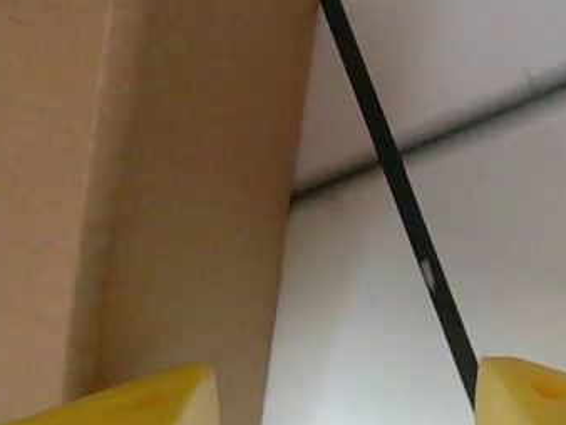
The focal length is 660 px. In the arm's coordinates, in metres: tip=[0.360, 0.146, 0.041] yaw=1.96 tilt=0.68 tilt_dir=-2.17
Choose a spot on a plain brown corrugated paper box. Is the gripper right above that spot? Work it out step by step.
Plain brown corrugated paper box: pixel (52, 101)
Spot straight below the gripper: (411, 354)
Offset right in the image ≈ -0.082 m
Offset up in the image ≈ 0.053 m
Image right, in the arm's axes = (cos(yaw), sin(yaw)) = (cos(1.96), sin(1.96)) = (-0.379, 0.925)
Image up, in the arm's axes = (-sin(yaw), cos(yaw)) = (-0.925, -0.379)
Move = offset right × image right + offset up × image up = -0.082 × (-0.379, 0.925) + 0.053 × (-0.925, -0.379) = (-0.018, -0.096) m
New position = tip + move = (0.360, 0.146) + (-0.018, -0.096) = (0.342, 0.050) m
Length of the move = √((-0.018)² + (-0.096)²) = 0.098 m
Lined up (within 0.02 m)? 0.098 ≥ 0.02, so no
